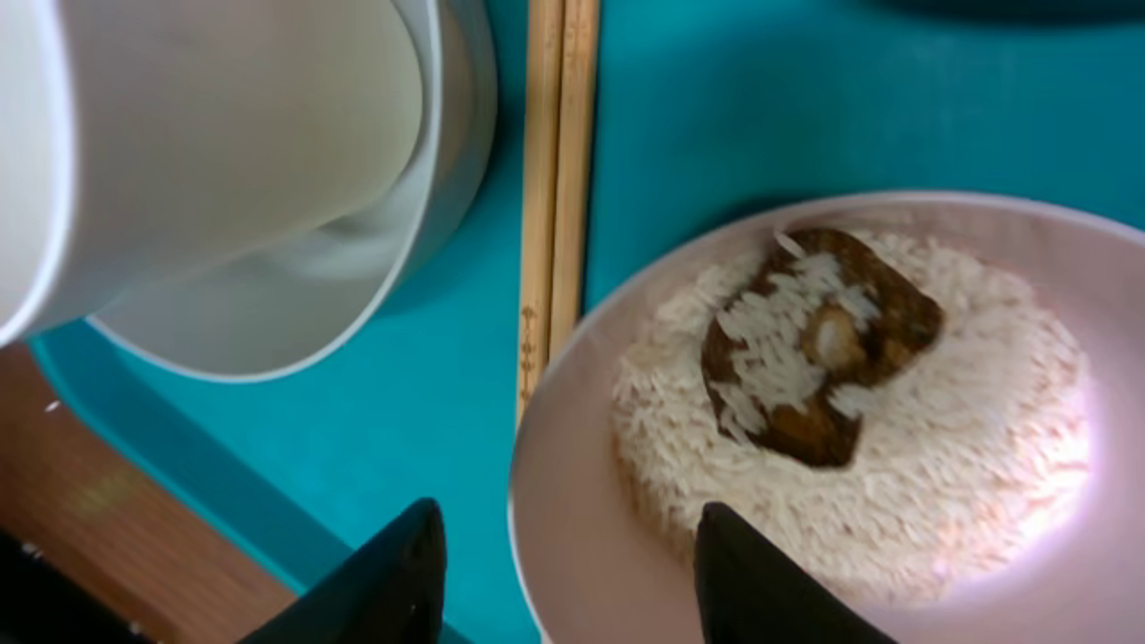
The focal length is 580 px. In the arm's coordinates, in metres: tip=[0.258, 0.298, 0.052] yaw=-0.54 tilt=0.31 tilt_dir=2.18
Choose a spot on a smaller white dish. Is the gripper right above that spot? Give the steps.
Smaller white dish: pixel (582, 483)
Spot straight below the gripper: (609, 441)
Error right in the picture ≈ -0.004 m
Error up in the picture ≈ -0.007 m
Picture right, in the arm's axes = (cos(yaw), sin(yaw)) = (cos(-0.54), sin(-0.54)) = (0.858, -0.514)
Picture up, in the arm's axes = (-sin(yaw), cos(yaw)) = (0.514, 0.858)
Move = error right × picture right + error up × picture up = -0.004 × (0.858, -0.514) + (-0.007) × (0.514, 0.858) = (-0.007, -0.004) m
New position = tip + move = (0.258, 0.298) + (-0.007, -0.004) = (0.251, 0.294) m
Distance to move = √((-0.007)² + (-0.004)²) = 0.008 m
Lined up (within 0.02 m)? 0.008 < 0.02, so yes
